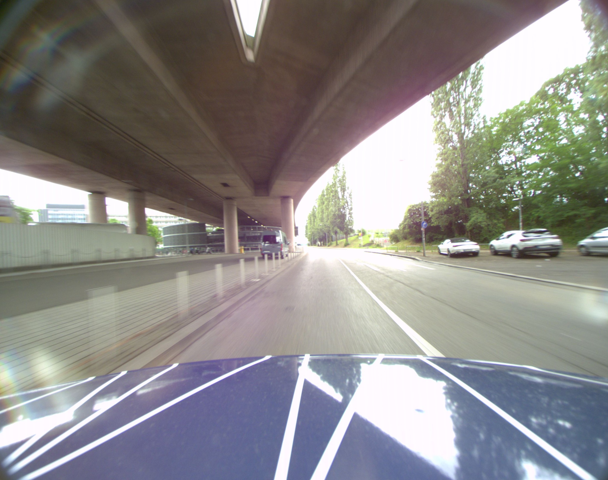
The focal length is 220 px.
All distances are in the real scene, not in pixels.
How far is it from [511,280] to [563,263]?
457 centimetres

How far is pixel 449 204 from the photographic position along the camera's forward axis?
78.2 ft

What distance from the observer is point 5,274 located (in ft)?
34.2

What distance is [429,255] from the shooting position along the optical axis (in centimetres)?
2012

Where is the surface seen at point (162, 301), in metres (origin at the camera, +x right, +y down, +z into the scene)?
(-3.94, 1.74, 6.17)

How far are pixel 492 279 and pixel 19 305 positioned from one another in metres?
15.3

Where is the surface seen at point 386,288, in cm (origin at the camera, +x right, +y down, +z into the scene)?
(290, 173, 761)

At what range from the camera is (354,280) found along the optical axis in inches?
370

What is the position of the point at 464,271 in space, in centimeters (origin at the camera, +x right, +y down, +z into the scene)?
(830, 164, 1111)

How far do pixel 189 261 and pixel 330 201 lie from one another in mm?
57719

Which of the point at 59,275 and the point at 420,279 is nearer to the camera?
the point at 420,279

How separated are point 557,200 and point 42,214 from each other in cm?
7409

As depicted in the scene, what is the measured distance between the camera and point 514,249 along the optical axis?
41.8 feet

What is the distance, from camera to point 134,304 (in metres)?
5.88

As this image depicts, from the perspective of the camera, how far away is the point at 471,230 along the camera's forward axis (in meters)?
23.9

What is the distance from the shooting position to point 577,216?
61.5 ft

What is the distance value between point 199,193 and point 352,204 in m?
38.2

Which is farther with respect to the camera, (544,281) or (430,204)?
(430,204)

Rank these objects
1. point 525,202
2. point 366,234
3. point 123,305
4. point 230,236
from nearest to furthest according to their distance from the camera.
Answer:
point 123,305 < point 525,202 < point 230,236 < point 366,234

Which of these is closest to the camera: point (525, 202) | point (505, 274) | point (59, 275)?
point (505, 274)

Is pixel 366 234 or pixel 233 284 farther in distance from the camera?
pixel 366 234

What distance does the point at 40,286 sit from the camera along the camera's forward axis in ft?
25.9

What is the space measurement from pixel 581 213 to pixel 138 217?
1699 inches
